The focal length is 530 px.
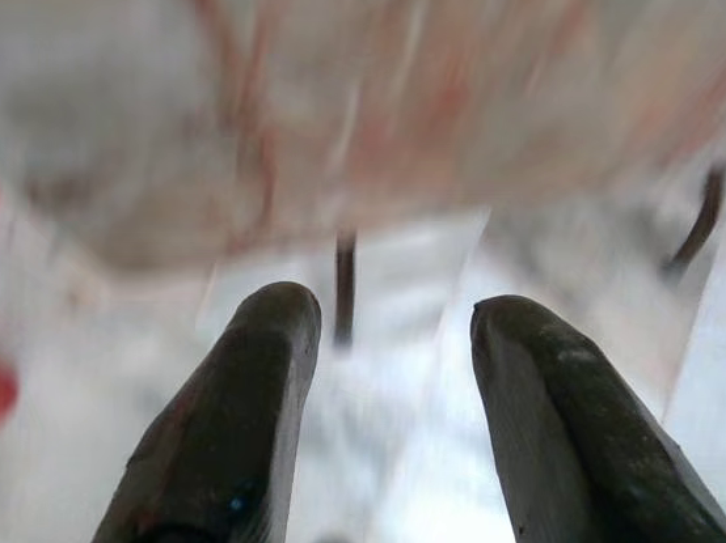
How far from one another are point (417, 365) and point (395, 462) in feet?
0.404

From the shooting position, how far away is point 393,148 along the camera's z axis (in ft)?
1.223

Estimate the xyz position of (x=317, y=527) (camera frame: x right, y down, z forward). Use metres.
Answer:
(-0.055, 0.309, 0.625)

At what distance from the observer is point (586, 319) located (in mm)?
707

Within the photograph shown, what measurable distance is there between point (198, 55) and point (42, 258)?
58.7 centimetres

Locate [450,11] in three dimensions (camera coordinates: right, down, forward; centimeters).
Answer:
(4.3, -12.9, 26.1)

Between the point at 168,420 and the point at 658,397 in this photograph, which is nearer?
the point at 168,420

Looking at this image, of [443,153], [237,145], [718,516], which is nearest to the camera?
[718,516]

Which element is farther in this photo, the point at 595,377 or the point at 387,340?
the point at 387,340

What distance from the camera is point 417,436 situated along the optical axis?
65.7 cm

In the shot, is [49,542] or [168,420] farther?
[49,542]

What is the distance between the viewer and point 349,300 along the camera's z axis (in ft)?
2.238

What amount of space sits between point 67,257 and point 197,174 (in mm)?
465

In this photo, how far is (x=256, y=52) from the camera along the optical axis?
0.257 metres

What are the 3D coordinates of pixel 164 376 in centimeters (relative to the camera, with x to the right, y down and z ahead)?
(-25.2, 13.3, 66.3)

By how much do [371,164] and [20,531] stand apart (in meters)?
0.604

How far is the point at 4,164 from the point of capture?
0.953 feet

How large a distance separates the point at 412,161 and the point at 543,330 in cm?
33.0

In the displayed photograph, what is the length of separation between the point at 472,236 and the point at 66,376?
0.562 metres

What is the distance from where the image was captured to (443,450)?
25.70 inches

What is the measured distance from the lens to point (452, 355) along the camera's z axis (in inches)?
26.98

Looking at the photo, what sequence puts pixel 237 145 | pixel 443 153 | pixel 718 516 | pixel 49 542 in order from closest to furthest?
pixel 718 516 → pixel 237 145 → pixel 443 153 → pixel 49 542

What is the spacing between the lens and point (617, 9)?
28.7 centimetres
